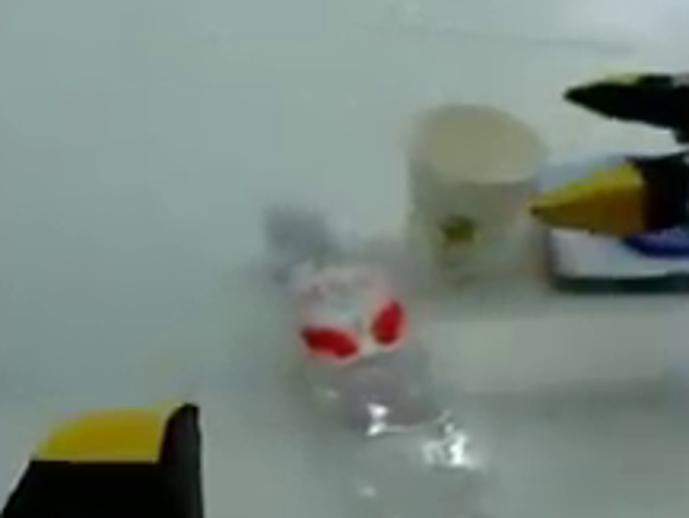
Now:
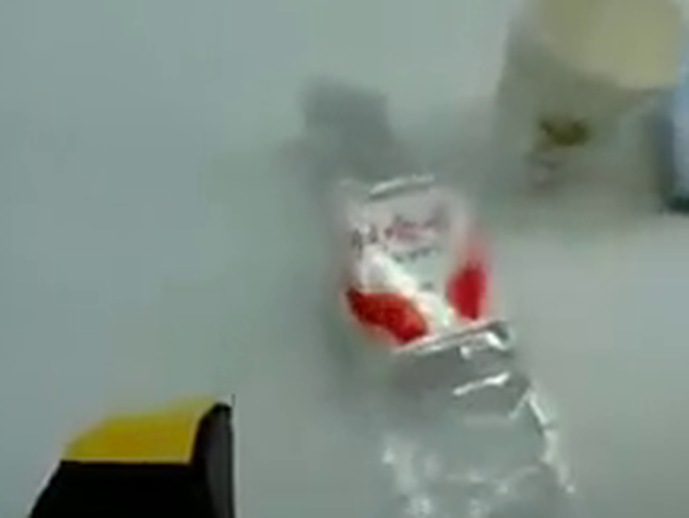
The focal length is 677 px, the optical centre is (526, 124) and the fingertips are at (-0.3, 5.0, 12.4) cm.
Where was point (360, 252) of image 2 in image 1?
[305, 305]
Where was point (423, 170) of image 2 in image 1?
[356, 274]
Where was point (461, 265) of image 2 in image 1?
[383, 305]
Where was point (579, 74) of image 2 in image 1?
[455, 180]
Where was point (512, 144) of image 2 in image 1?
[425, 250]
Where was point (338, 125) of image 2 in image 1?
[290, 242]
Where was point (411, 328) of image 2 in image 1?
[346, 348]
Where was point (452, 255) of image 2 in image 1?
[375, 299]
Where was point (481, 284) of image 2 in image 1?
[399, 317]
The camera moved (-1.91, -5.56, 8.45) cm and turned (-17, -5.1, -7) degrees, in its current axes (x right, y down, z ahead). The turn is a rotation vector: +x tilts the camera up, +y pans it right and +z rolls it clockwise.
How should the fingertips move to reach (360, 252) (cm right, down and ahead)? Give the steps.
Same point in image 1: (305, 305)
Lens distortion: large, but it has little effect on this depth
With the camera's turn undone = (305, 305) rotated by (17, 5.1, 7) degrees = (368, 75)
Disparity in y = 75 - 252 = -177 px
Pixels from centre = 75 - 124 = -49 px
Depth = (focal length × move down - pixels from centre × move ahead) / disparity = (677 × (-5.56) - (-49) × 8.45) / (-177) = (-3764.12 - (-414.05)) / (-177) = -3350.07 / (-177) = 18.9 cm
Right of the camera ≈ -4.8 cm
Down from the camera ≈ 3.7 cm
From the fingertips = (right, down, depth) - fingertips = (-4.8, 3.7, 18.9) - (-0.3, 5.0, 12.4) = (-4.5, -1.3, 6.5) cm
If I closed now, would that point be between the fingertips? no
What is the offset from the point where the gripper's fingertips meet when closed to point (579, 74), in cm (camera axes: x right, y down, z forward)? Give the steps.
Same point in image 1: (455, 180)
Lens distortion: small
With the camera's turn undone = (455, 180) rotated by (17, 5.1, 7) degrees = (521, -28)
Disparity in y = -28 - 74 = -102 px
Pixels from centre = -28 - 124 = -152 px
Depth = (focal length × move down - pixels from centre × move ahead) / disparity = (677 × (-5.56) - (-152) × 8.45) / (-102) = (-3764.12 - (-1284.4)) / (-102) = -2479.72 / (-102) = 24.3 cm
Right of the camera = (x - centre x) × depth / focal length = (579 - 526) × 24.3 / 677 = 1.9 cm
Down from the camera = (y - centre y) × depth / focal length = (74 - 124) × 24.3 / 677 = -1.8 cm
From the fingertips = (right, down, depth) - fingertips = (1.9, -1.8, 24.3) - (-0.3, 5.0, 12.4) = (2.2, -6.8, 11.9) cm
If I closed now, would that point be between the fingertips? no
